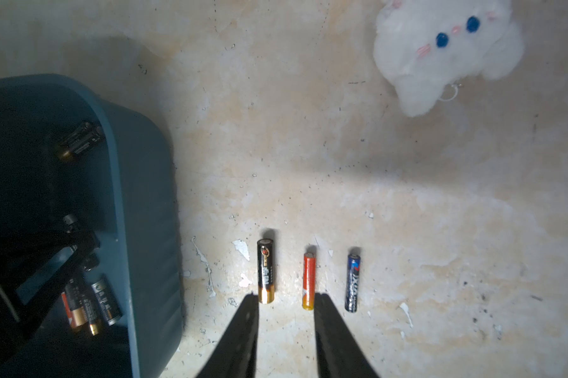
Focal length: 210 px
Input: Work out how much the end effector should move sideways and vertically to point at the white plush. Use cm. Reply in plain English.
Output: Pointing the fingers straight at the white plush calls for a shift of 8.8cm to the right and 9.9cm up.
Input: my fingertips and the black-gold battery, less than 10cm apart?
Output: yes
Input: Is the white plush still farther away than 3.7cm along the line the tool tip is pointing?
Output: yes
